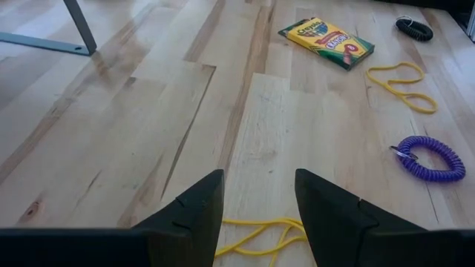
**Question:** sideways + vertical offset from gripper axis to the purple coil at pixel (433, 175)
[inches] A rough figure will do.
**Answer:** 6 inches to the right, then 2 inches down.

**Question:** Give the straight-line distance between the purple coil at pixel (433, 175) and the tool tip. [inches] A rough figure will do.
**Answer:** 7 inches.

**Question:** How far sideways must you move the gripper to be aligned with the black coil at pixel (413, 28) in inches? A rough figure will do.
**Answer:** 10 inches to the right.

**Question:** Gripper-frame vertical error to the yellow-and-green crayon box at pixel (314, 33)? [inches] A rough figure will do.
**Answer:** 3 inches up.

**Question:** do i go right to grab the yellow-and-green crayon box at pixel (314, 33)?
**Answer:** Yes.

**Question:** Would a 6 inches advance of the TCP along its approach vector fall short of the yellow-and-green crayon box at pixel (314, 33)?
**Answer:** Yes.

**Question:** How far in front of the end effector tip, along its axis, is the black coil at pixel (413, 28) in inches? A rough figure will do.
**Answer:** 12 inches.

